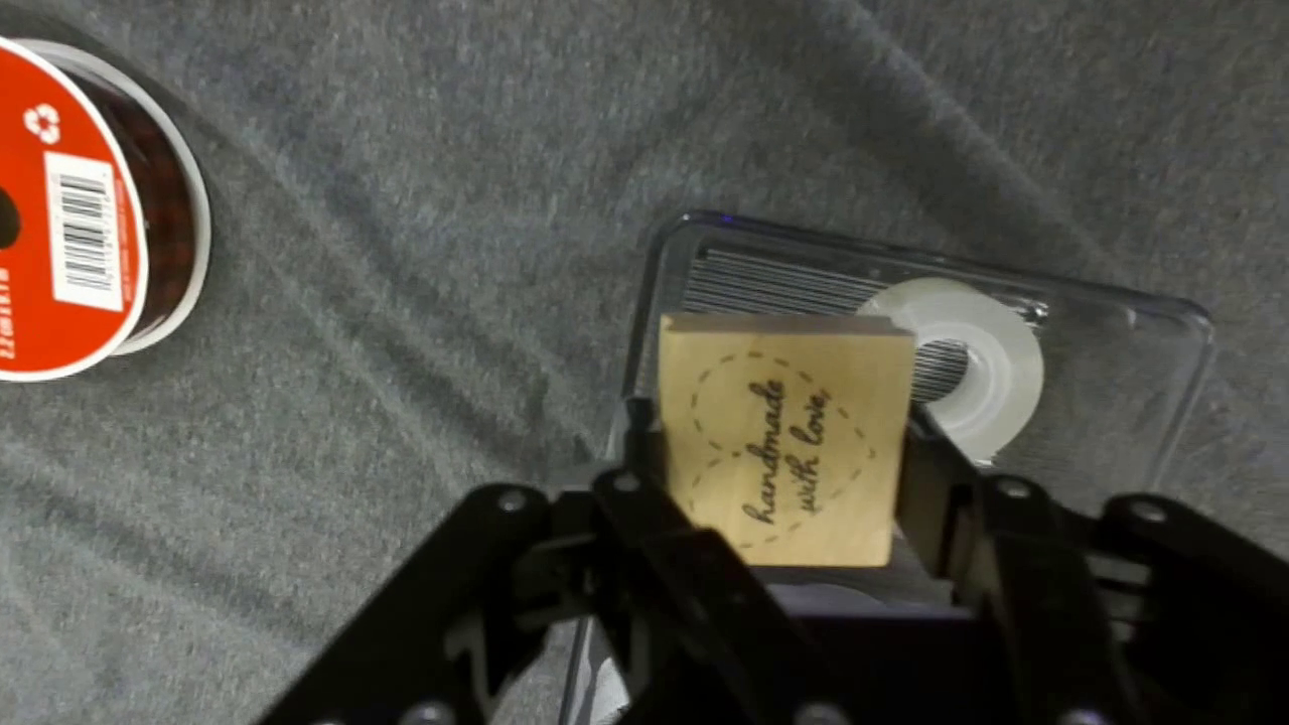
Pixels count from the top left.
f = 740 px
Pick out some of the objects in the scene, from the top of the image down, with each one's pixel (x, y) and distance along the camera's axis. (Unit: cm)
red ribbon spool: [105, 230]; 21.5 cm
clear plastic tray: [1125, 369]; 22.4 cm
white tape roll: [999, 391]; 21.8 cm

